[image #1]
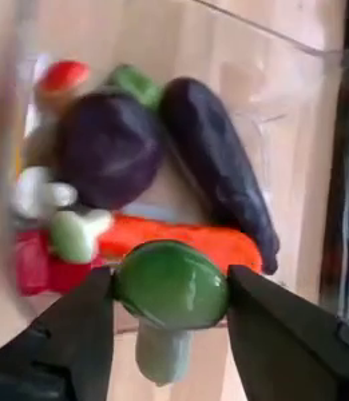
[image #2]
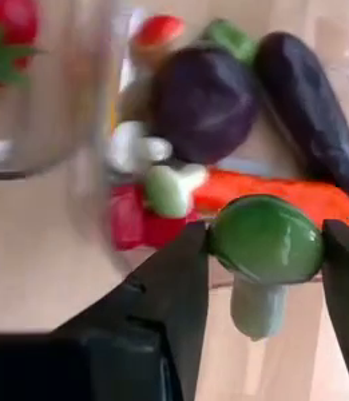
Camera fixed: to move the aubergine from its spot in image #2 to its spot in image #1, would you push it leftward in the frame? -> yes
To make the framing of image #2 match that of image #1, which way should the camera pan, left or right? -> right
